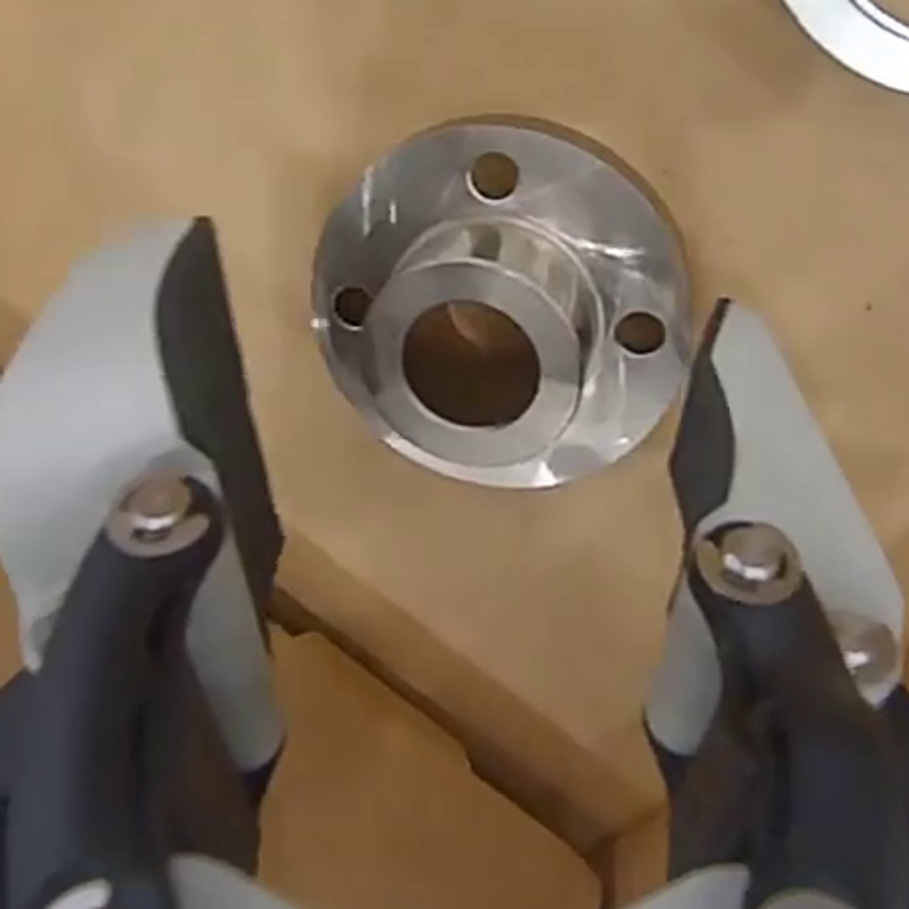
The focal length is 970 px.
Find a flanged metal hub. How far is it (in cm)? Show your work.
Pixel: (502, 347)
Edges: (313, 304), (688, 304)
Apparent size = 688 − 313 = 375 px
True size ≈ 5.2 cm
Depth = focal length × true size / apparent size = 970 × 5.2 / 375 = 13.5 cm
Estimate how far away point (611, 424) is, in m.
0.136
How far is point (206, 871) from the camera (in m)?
0.065
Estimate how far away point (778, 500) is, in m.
0.095
